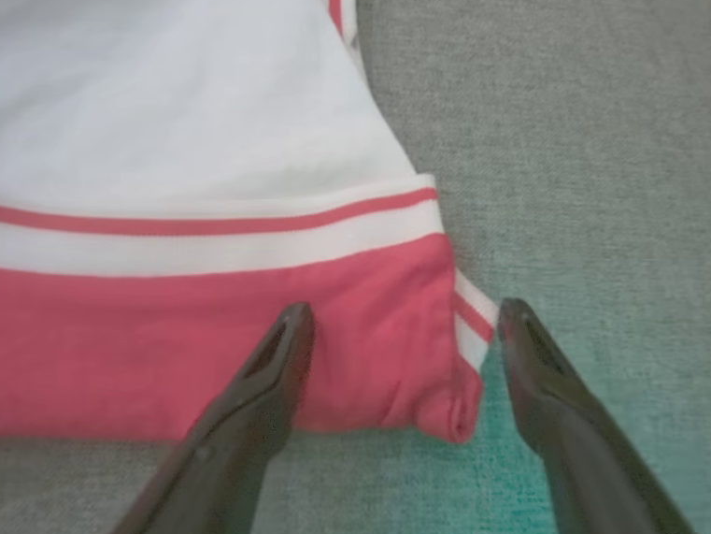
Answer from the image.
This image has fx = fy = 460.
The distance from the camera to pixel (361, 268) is 10.8 cm.
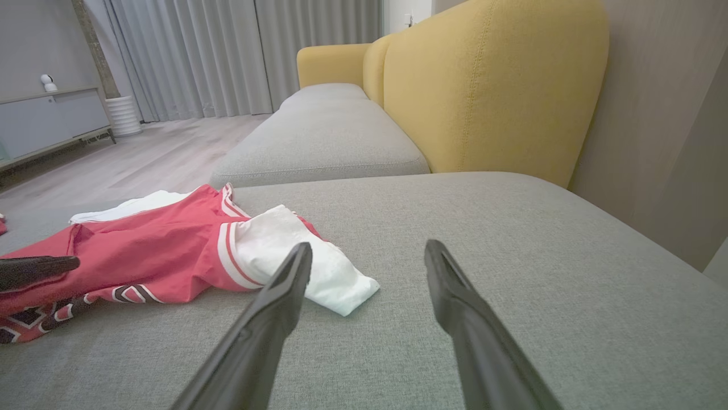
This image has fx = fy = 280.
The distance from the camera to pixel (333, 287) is 22.6 cm.
